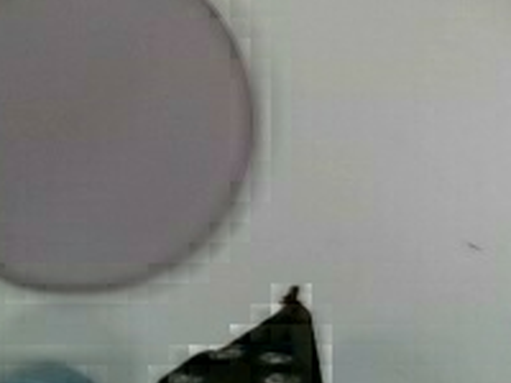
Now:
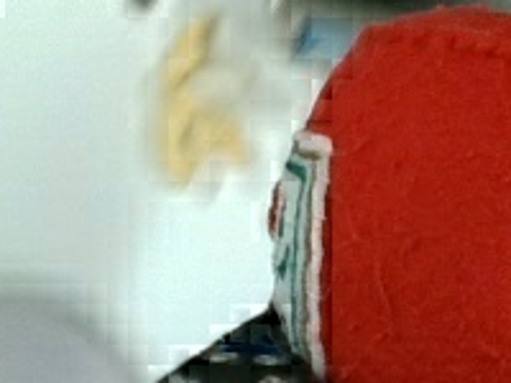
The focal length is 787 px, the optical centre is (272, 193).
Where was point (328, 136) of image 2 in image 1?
out of view
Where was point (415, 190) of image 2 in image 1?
out of view
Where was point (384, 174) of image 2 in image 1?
out of view
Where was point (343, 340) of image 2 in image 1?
moved
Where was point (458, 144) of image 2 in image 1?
out of view
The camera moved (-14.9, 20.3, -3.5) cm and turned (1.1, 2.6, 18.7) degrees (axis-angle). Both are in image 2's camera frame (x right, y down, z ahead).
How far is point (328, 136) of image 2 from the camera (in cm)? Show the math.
In image 1: out of view, so can't triangulate
Depth: about 12.9 cm
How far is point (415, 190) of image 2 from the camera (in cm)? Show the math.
In image 1: out of view, so can't triangulate
Depth: about 12.1 cm
